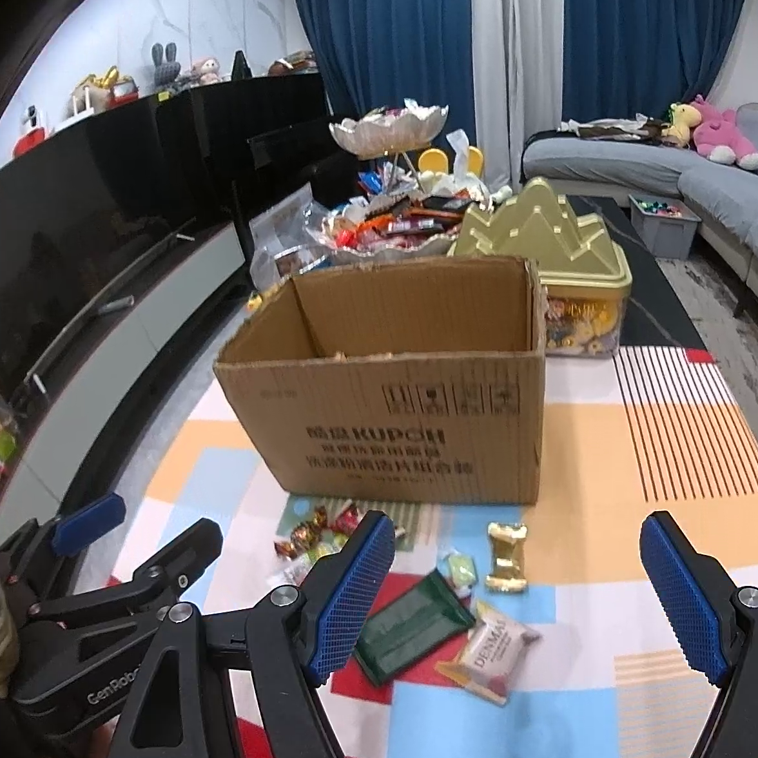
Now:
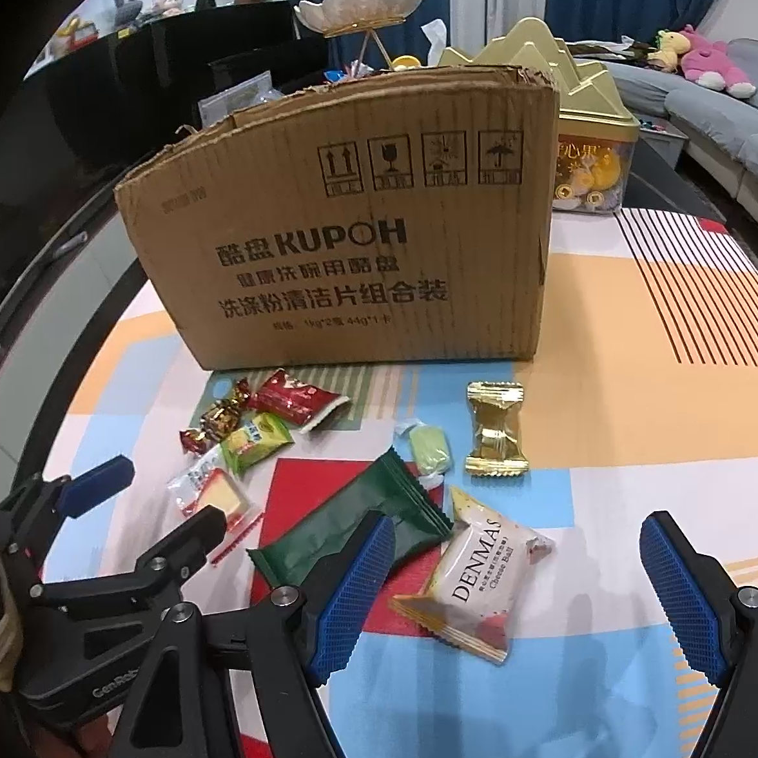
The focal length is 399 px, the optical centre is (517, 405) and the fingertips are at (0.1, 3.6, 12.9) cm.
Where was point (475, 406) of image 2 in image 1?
[493, 541]
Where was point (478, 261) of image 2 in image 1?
[493, 454]
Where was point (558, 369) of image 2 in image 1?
[553, 510]
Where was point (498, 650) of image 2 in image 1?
[501, 697]
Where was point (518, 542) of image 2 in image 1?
[515, 634]
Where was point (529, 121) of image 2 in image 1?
[522, 379]
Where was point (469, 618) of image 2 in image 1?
[484, 677]
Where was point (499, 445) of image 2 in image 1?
[508, 570]
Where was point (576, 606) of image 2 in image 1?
[554, 672]
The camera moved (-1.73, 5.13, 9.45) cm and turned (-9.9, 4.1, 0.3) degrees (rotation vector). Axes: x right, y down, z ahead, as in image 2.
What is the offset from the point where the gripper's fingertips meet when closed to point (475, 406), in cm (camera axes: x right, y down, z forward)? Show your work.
In image 1: (493, 541)
Lens distortion: too large to triangulate
Depth by eye: about 20.5 cm
Right of the camera = (x - centre x) * depth / focal length = (475 - 517) * 20.5 / 399 = -2.2 cm
Down from the camera = (y - centre y) * depth / focal length = (406 - 405) * 20.5 / 399 = 0.1 cm
From the fingertips = (right, down, depth) - fingertips = (-2.2, 0.1, 20.5) - (0.1, 3.6, 12.9) = (-2.3, -3.5, 7.6) cm
Between the fingers? no
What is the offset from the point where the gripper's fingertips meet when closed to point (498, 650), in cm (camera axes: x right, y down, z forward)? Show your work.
In image 1: (501, 697)
Lens distortion: too large to triangulate
Depth by eye: about 13.7 cm
Right of the camera: about -0.8 cm
Down from the camera: about 9.7 cm
From the fingertips = (right, down, depth) - fingertips = (-0.8, 9.7, 13.7) - (0.1, 3.6, 12.9) = (-0.9, 6.1, 0.8) cm
Between the fingers? no
